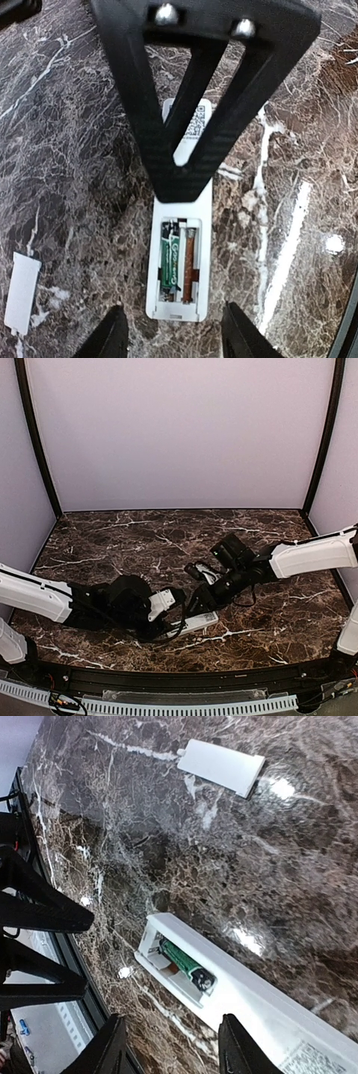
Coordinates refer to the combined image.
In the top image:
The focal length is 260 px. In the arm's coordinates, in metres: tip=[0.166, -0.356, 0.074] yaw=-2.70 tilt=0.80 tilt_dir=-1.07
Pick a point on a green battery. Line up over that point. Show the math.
Green battery: at (172, 257)
Spot straight below the gripper: (179, 304)
Error right in the image ≈ -0.003 m
Error up in the image ≈ 0.028 m
Image right, in the arm's axes = (cos(yaw), sin(yaw)) = (cos(-2.70), sin(-2.70)) = (-0.904, -0.427)
Image up, in the arm's axes = (-sin(yaw), cos(yaw)) = (0.427, -0.904)
Move = error right × image right + error up × image up = -0.003 × (-0.904, -0.427) + 0.028 × (0.427, -0.904) = (0.015, -0.024) m
Goal = tip + move = (0.166, -0.356) + (0.015, -0.024) = (0.181, -0.380) m
Length of the move = √(0.015² + (-0.024)²) = 0.028 m
Lined up already (within 0.02 m)? 0.028 ≥ 0.02, so no
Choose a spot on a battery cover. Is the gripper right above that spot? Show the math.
Battery cover: at (22, 291)
Spot straight below the gripper: (179, 304)
Error right in the image ≈ -0.119 m
Error up in the image ≈ -0.001 m
Image right, in the arm's axes = (cos(yaw), sin(yaw)) = (cos(-2.70), sin(-2.70)) = (-0.904, -0.427)
Image up, in the arm's axes = (-sin(yaw), cos(yaw)) = (0.427, -0.904)
Move = error right × image right + error up × image up = -0.119 × (-0.904, -0.427) + (-0.001) × (0.427, -0.904) = (0.107, 0.052) m
Goal = tip + move = (0.166, -0.356) + (0.107, 0.052) = (0.273, -0.304) m
Length of the move = √(0.107² + 0.052²) = 0.119 m
Lined up (within 0.02 m)? 0.119 ≥ 0.02, so no
